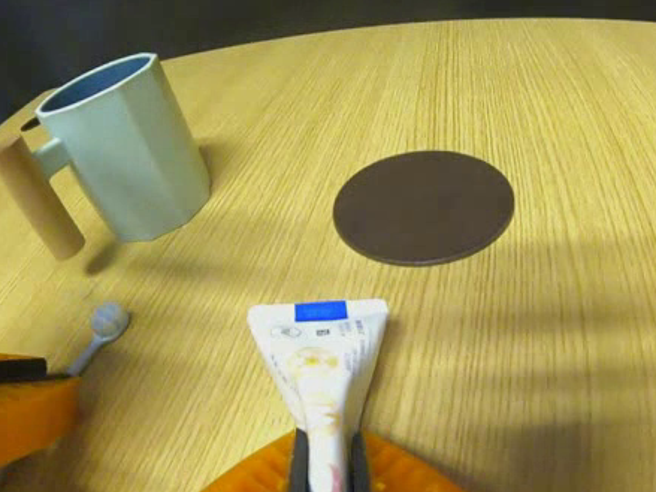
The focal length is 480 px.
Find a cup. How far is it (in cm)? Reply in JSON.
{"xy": [109, 114], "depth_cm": 20.5}
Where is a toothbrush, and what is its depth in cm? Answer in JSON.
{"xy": [109, 316], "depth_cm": 20.7}
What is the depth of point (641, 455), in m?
0.112
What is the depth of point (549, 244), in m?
0.190
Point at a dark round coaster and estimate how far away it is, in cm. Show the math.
Position in the image: (420, 211)
Edges: (333, 208), (513, 208)
Size in pixels = 513 - 333 = 180 px
Real size ≈ 8.8 cm
Distance = focal length * real size / size in pixels = 480 * 8.8 / 180 = 23.5 cm
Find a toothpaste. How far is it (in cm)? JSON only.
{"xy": [314, 338], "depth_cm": 15.7}
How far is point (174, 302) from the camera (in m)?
0.215
